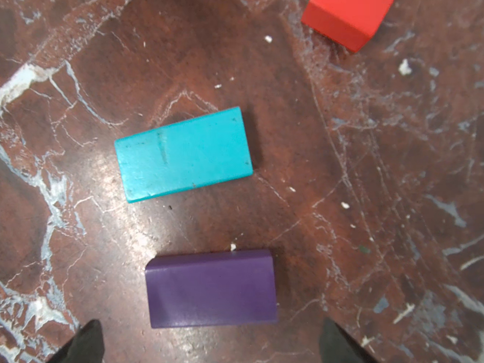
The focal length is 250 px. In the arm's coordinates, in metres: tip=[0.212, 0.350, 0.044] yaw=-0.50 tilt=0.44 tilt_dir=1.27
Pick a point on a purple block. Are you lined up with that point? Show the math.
Purple block: at (209, 289)
Going straight down, the gripper lands at: (215, 304)
Error right in the image: about -0.002 m
Error up in the image: about 0.007 m
Image right, in the arm's axes = (cos(yaw), sin(yaw)) = (cos(-0.50), sin(-0.50)) = (0.878, -0.479)
Image up, in the arm's axes = (-sin(yaw), cos(yaw)) = (0.479, 0.878)
Move = error right * image right + error up * image up = -0.002 * (0.878, -0.479) + 0.007 * (0.479, 0.878) = (0.002, 0.007) m
New position = tip + move = (0.212, 0.350) + (0.002, 0.007) = (0.214, 0.357) m
Length of the move = sqrt(0.002^2 + 0.007^2) = 0.007 m
Lined up (within 0.02 m)? 0.007 < 0.02, so yes
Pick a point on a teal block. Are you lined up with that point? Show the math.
Teal block: at (184, 153)
Going straight down, the gripper lands at: (215, 304)
Error right in the image: about -0.015 m
Error up in the image: about 0.066 m
Image right, in the arm's axes = (cos(yaw), sin(yaw)) = (cos(-0.50), sin(-0.50)) = (0.878, -0.479)
Image up, in the arm's axes = (-sin(yaw), cos(yaw)) = (0.479, 0.878)
Move = error right * image right + error up * image up = -0.015 * (0.878, -0.479) + 0.066 * (0.479, 0.878) = (0.018, 0.065) m
New position = tip + move = (0.212, 0.350) + (0.018, 0.065) = (0.230, 0.415) m
Length of the move = sqrt(0.018^2 + 0.065^2) = 0.067 m
Lined up (within 0.02 m)? 0.067 >= 0.02, so no
